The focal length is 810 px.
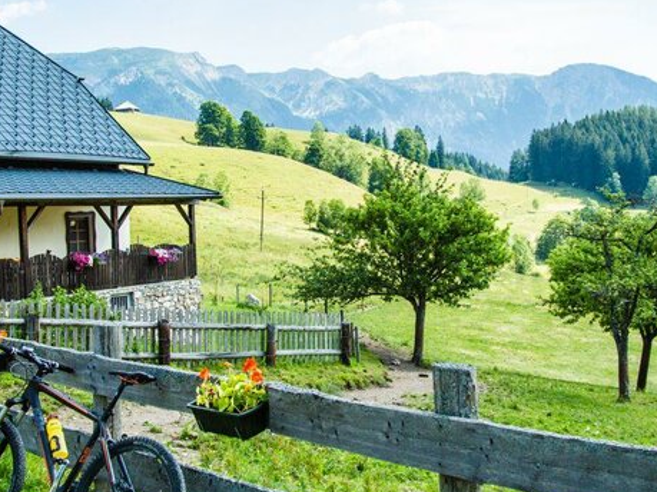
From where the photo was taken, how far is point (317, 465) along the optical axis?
1073 cm

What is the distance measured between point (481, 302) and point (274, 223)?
23.7 m

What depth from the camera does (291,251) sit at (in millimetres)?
60972

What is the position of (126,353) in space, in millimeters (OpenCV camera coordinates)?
(-4419, 2361, 18193)

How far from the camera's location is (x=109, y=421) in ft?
20.0

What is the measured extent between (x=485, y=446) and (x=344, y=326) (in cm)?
2017

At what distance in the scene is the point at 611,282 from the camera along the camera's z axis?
2670 cm

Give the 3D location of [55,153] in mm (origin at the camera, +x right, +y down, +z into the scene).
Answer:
(-9805, -3343, 29465)

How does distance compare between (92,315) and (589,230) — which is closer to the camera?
(92,315)

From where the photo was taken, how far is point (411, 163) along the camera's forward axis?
30.6 m

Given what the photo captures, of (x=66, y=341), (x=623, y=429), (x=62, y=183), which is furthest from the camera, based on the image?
(x=62, y=183)

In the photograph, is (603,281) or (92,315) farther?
(603,281)

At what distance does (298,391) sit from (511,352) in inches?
1378

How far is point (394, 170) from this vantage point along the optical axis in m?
30.6

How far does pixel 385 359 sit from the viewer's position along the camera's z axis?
2819cm

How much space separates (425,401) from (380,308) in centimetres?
2579

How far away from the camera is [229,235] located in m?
62.7

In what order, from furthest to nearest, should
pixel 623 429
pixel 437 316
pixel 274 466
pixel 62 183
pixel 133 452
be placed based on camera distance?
pixel 437 316 > pixel 62 183 > pixel 623 429 > pixel 274 466 > pixel 133 452

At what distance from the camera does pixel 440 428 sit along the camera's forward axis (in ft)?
14.5

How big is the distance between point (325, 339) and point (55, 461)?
18379 mm

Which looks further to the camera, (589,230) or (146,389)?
(589,230)

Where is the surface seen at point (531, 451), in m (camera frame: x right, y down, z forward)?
(1.02, 1.03, 4.08)

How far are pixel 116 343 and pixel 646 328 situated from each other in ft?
88.8
